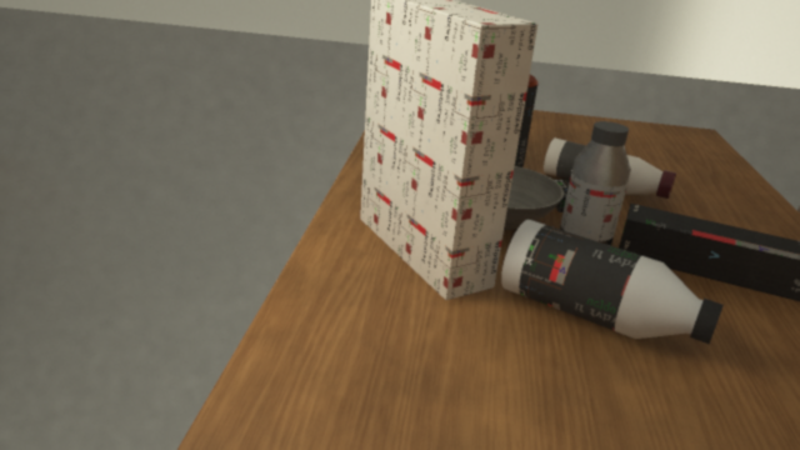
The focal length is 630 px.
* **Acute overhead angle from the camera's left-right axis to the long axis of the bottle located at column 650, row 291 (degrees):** 33 deg
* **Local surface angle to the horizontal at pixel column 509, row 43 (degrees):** 90 deg
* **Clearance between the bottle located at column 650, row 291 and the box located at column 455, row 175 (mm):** 10 mm
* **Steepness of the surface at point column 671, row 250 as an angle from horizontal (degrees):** 90 deg
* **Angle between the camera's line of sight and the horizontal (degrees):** 27 deg
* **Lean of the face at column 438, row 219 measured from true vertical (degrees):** 0 deg
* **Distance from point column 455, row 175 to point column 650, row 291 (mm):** 159 mm
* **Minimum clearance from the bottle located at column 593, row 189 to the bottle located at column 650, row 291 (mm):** 64 mm
